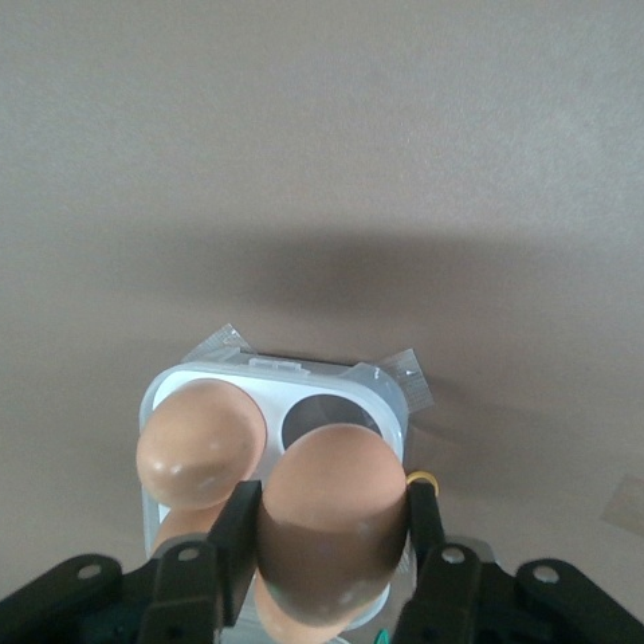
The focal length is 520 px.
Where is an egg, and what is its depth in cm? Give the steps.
Position in the image: (203, 436)
Opposite edges: (151, 495), (247, 395)
Size in pixels = √((247 - 151)² + (495 - 395)²) = 139 px
Physical size ≈ 4.6 cm
Distance from the camera = focal length · physical size / size in pixels = 520 · 4.6 / 139 = 17.2 cm
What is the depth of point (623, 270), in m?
0.190
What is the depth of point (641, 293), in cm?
19.1
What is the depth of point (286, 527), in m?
0.130
